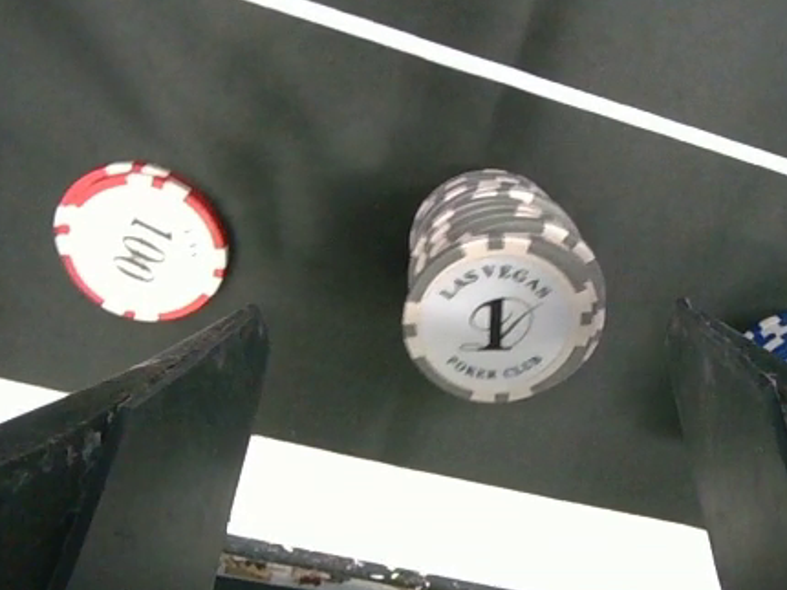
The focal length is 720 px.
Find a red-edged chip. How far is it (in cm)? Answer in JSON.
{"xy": [143, 246], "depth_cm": 17.9}
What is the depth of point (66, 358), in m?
0.20
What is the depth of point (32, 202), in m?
0.18
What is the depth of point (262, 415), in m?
0.21
